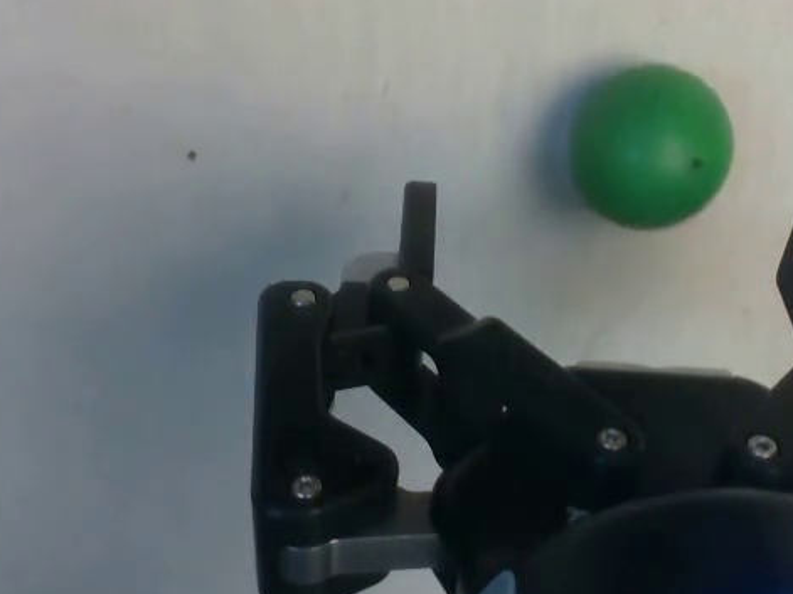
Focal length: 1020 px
- Before I do anything, I need to know how wide the green ball at (654, 147) is. Report lengths in centimeters.
- The true width of the green ball at (654, 147) is 4.1 cm.
- Guess how far the green ball at (654, 147) is from the lens. Report lengths in centimeters.
- The green ball at (654, 147) sits 25.4 cm from the camera.
